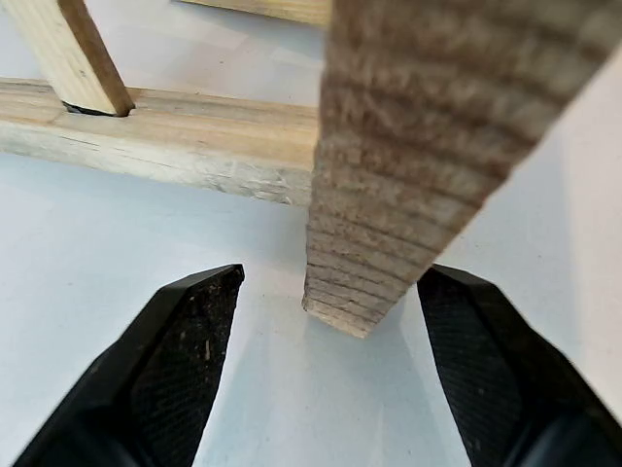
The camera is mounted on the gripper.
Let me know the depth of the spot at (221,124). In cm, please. Roughly 8.9 centimetres from the viewpoint.
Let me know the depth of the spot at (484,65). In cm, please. Roughly 3.8 centimetres from the viewpoint.
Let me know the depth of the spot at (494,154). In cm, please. Roughly 4.6 centimetres from the viewpoint.
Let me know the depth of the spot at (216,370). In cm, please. Roughly 7.9 centimetres from the viewpoint.
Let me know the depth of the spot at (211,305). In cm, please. Roughly 7.7 centimetres from the viewpoint.
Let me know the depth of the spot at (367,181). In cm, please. Roughly 5.5 centimetres from the viewpoint.
